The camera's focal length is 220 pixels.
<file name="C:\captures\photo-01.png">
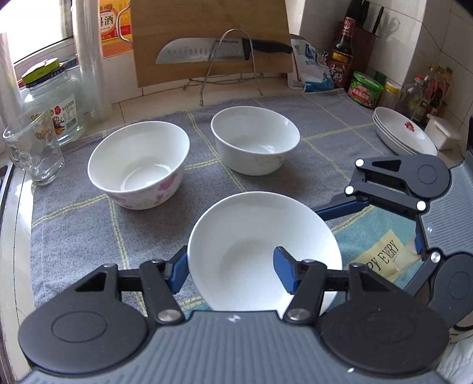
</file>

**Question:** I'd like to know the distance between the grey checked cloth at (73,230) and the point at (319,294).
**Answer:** ~242 millimeters

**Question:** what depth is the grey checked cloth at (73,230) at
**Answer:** ~194 millimeters

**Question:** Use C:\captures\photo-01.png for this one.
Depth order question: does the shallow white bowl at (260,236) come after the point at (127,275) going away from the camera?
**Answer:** yes

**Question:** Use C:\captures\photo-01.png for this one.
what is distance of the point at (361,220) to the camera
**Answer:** ~244 millimeters

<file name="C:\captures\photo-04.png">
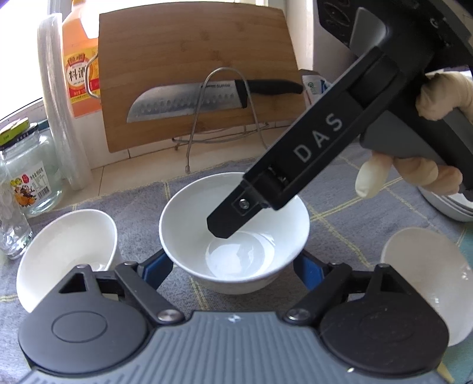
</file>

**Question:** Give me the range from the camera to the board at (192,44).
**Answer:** ~289 millimeters

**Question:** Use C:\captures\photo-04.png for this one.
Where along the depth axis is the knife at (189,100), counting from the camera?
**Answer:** ~303 millimeters

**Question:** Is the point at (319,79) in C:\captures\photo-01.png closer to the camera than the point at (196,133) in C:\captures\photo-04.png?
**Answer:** no

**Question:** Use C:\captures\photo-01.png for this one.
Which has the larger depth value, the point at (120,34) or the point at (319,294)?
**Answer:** the point at (120,34)

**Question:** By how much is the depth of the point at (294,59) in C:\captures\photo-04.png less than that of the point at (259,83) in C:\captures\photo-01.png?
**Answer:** 148 millimeters

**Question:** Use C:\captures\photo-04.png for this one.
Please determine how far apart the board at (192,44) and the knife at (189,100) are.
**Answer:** ~103 millimeters

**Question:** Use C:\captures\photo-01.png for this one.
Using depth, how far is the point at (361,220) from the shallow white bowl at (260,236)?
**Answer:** ~153 millimeters

